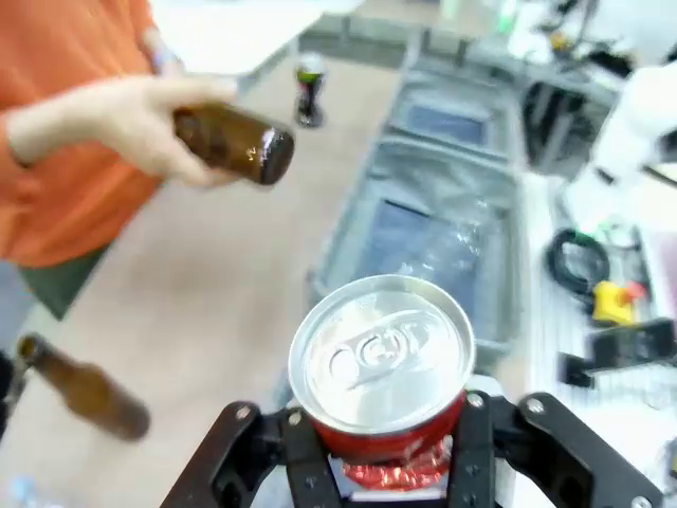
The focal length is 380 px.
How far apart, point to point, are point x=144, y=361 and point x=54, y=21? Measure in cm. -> Roughly 41.9 cm in a straight line.
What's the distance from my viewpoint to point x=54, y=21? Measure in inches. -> 11.3 in.
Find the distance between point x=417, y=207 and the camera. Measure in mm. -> About 556 mm.
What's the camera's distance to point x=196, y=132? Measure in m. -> About 0.269 m from the camera.
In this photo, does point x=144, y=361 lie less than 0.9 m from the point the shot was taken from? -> Yes
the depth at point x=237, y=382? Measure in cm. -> Depth: 39.5 cm.
